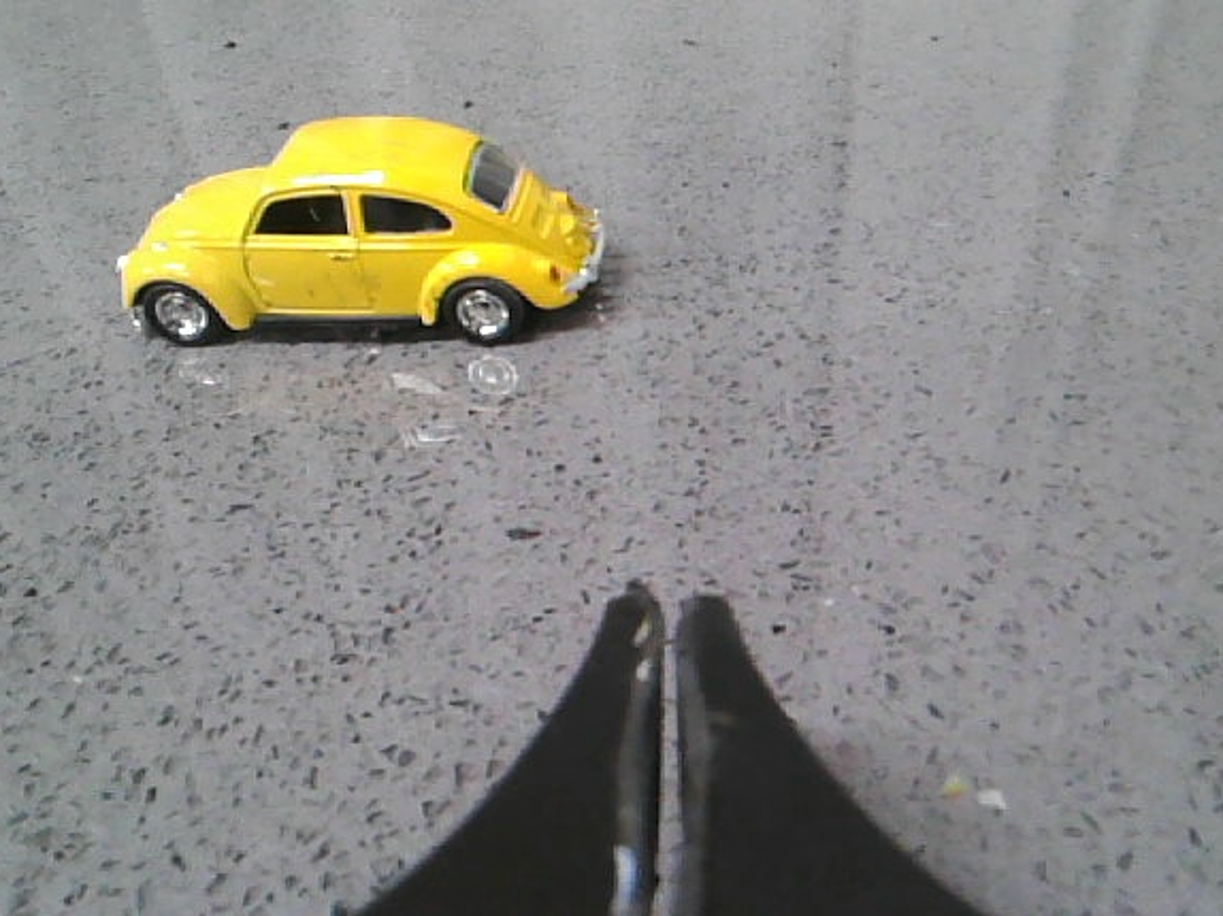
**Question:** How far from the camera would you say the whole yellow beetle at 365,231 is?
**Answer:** approx. 228 mm

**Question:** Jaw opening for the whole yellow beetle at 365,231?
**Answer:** approx. 47 mm

